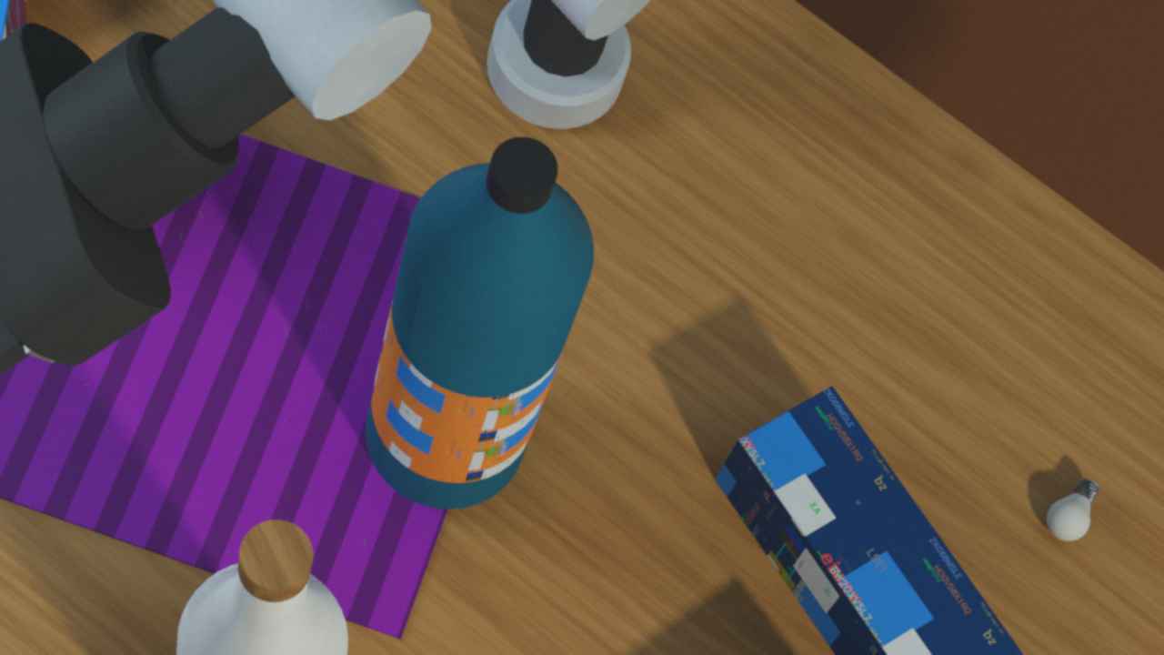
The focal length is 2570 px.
### Let me know the depth of the bottle at (476, 327).
[A] 2.5 m
[B] 1.2 m
[C] 1.7 m
B

### Say whether the surface at (687, 513) sits closer to the lens than the surface at (29, 166) does.
[A] No
[B] Yes
A

### What is the distance between the camera and the bulb at (1073, 512)?
[A] 1.4 m
[B] 2.7 m
A

